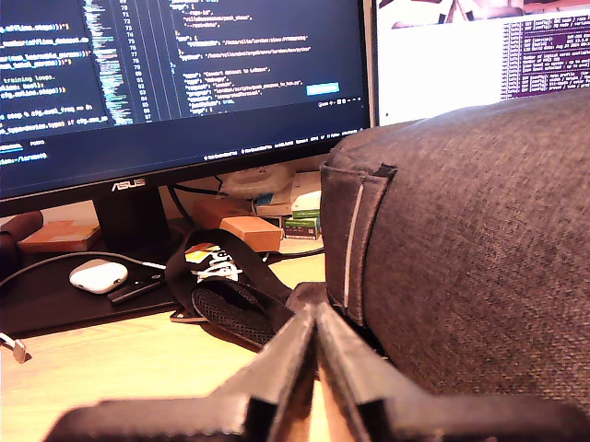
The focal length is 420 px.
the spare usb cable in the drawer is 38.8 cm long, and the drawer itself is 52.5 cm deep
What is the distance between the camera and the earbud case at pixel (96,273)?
0.504 meters

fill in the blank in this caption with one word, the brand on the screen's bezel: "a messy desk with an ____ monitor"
asus

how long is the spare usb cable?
38.8 cm

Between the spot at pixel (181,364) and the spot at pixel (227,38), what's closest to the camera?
The spot at pixel (181,364)

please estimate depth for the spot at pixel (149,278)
0.497 meters

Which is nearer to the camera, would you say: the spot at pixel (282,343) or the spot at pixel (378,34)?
The spot at pixel (282,343)

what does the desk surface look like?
light-coloured wood

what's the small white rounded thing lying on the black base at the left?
it looks like a white earbud case.

